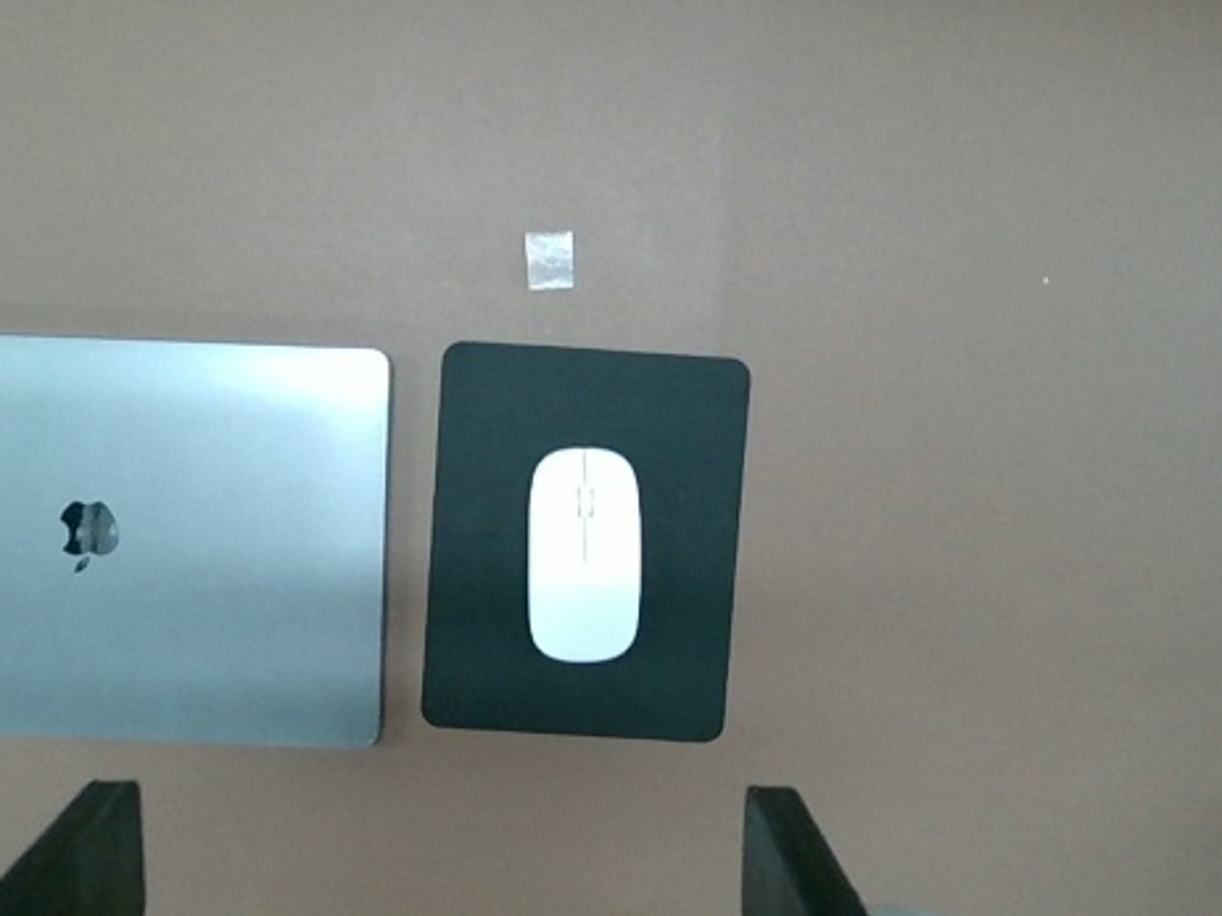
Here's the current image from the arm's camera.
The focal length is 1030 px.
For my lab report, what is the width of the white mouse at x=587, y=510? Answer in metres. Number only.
0.058
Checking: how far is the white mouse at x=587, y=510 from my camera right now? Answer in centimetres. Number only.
53.2
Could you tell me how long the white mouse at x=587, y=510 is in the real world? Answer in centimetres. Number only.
11.2
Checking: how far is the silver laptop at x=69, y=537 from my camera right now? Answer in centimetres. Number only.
52.5
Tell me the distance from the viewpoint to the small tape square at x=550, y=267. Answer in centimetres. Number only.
53.3
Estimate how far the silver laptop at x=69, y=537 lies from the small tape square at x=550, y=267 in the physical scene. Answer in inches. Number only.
11.2
